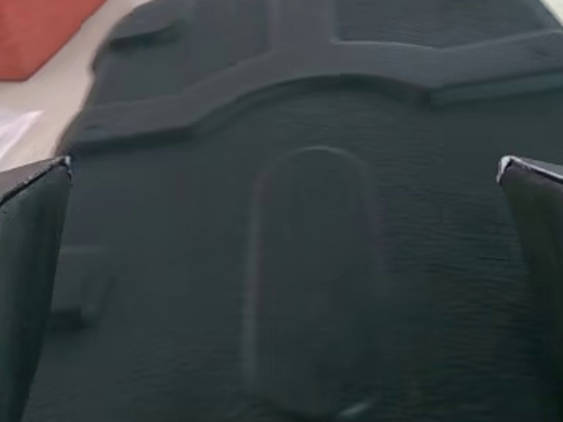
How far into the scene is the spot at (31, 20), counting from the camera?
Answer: about 30.0cm
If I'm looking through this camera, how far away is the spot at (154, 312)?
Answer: about 11.7cm
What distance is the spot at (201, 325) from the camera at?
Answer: about 11.2cm
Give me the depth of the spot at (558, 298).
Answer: about 8.8cm
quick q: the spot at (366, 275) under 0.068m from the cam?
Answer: no
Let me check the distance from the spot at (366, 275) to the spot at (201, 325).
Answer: about 3.0cm
